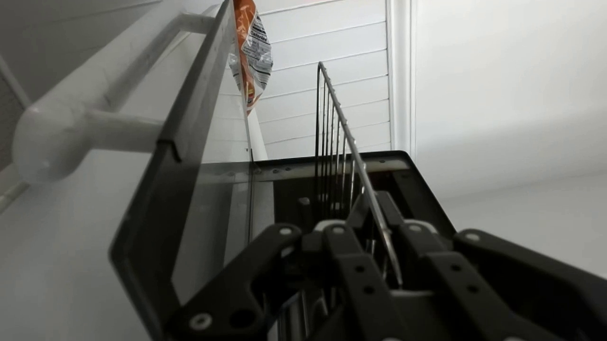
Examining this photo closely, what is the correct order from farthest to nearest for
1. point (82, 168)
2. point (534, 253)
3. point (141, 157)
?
point (141, 157) → point (82, 168) → point (534, 253)

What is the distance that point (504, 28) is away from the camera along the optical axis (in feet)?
3.474

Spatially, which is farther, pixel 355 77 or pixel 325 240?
pixel 355 77

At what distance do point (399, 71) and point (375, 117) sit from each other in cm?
17.4

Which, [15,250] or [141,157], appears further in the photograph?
[141,157]

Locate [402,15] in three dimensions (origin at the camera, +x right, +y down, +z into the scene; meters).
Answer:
(0.281, -0.461, 1.014)

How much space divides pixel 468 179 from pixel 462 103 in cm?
32.0

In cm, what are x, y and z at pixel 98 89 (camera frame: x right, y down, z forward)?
(-6.9, -2.8, 11.6)

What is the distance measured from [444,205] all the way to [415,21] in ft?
2.279

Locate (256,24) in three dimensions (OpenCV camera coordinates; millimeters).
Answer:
(-61, -184, 429)

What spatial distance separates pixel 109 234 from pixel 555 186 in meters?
1.582

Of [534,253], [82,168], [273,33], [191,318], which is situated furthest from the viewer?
[273,33]

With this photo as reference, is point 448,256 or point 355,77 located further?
point 355,77

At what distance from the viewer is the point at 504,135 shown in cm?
124.1

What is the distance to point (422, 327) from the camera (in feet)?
0.276

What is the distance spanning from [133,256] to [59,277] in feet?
0.227

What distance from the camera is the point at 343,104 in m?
1.175

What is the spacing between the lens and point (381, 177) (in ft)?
1.331

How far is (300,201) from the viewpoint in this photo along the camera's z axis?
0.396 metres

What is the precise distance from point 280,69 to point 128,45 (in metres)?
0.997

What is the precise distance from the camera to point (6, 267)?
0.100m

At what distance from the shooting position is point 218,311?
0.284ft

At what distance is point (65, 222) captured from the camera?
0.126m
